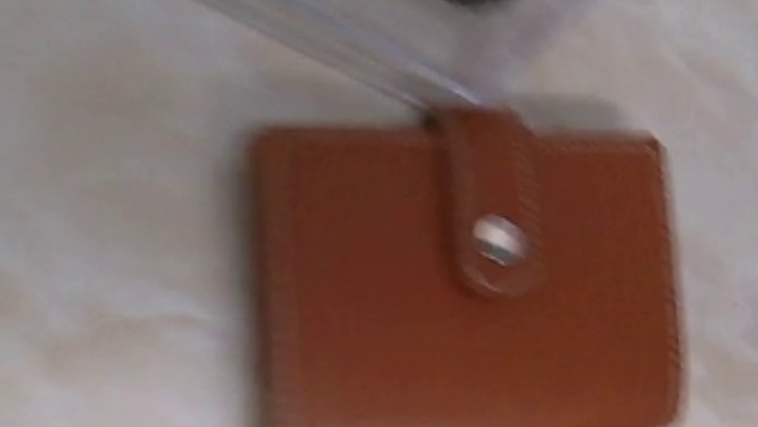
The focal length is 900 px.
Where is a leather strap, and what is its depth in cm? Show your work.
Pixel: (491, 151)
Edge pixels: (482, 110), (508, 297)
Size in the image = √((508 − 482)² + (297 − 110)²) = 189 px
True size ≈ 4.3 cm
Depth = focal length × true size / size in the image = 900 × 4.3 / 189 = 20.5 cm
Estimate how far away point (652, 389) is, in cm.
21.3
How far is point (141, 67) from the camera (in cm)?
19.4
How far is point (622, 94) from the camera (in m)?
0.240
